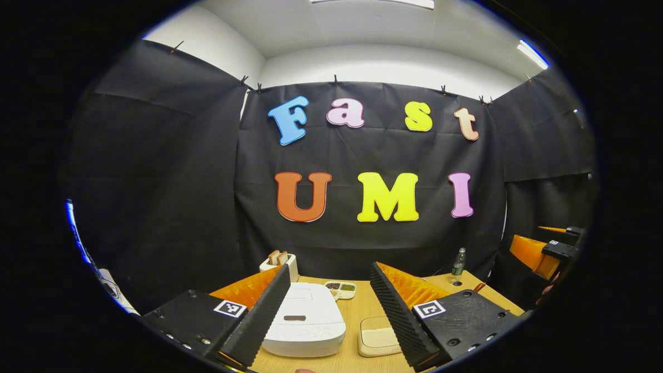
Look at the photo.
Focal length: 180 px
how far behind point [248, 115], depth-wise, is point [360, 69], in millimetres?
164 mm.
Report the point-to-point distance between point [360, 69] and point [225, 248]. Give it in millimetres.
1732 mm.
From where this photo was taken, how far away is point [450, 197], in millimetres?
845 mm.
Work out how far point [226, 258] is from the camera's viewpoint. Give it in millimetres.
783 mm.
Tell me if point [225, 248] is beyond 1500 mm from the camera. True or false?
False.
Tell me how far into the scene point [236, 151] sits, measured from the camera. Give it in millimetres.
958 mm.
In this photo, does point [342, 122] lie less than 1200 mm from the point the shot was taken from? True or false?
True.
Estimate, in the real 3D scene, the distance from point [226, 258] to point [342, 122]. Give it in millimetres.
1105 mm.
